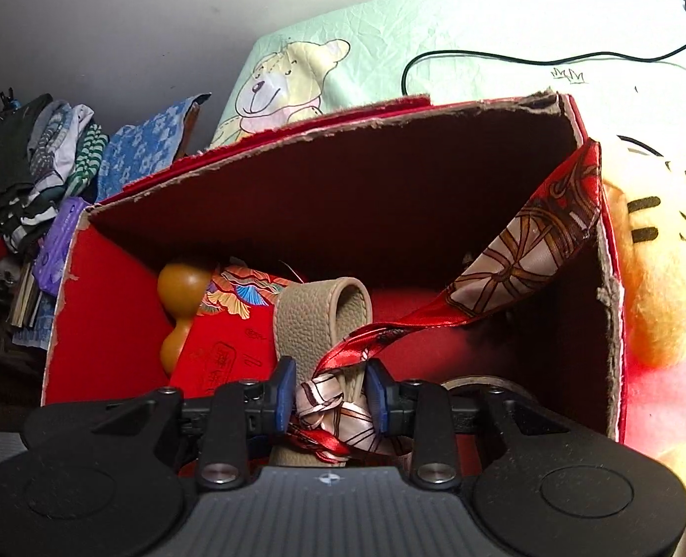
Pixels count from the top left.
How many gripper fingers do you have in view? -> Two.
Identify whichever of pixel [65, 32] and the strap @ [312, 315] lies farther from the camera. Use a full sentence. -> Ranking pixel [65, 32] and the strap @ [312, 315] by depth, the farther comes out as pixel [65, 32].
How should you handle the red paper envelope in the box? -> Grip it lightly by an edge and lift it slowly so the paper doesn't crease or tear.
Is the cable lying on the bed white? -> No, it's black.
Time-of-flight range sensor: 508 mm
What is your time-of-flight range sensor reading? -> My time-of-flight range sensor reads 508 mm.
